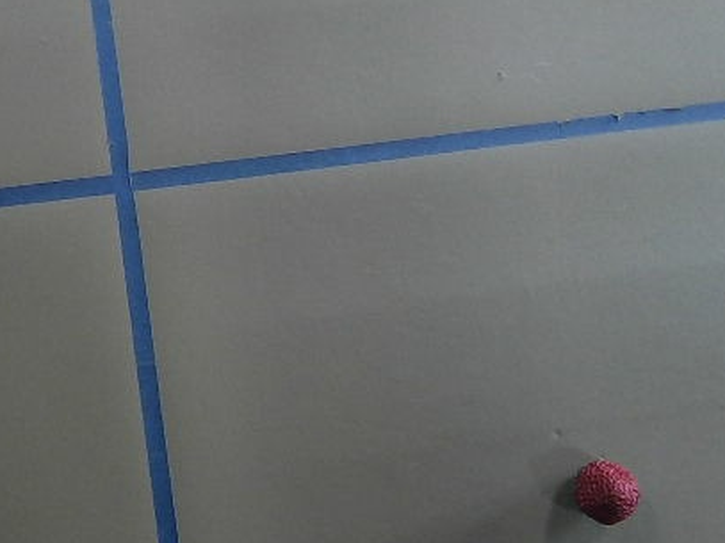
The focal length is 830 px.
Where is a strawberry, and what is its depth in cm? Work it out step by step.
Location: (606, 492)
Edges: (584, 514), (628, 470)
Apparent span = √((628 − 584)² + (514 − 470)²) = 62 px
Actual span ≈ 3.0 cm
Distance = focal length × actual span / apparent span = 830 × 3.0 / 62 = 40.2 cm
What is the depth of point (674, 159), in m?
0.445
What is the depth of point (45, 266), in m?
0.418
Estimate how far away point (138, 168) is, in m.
0.425
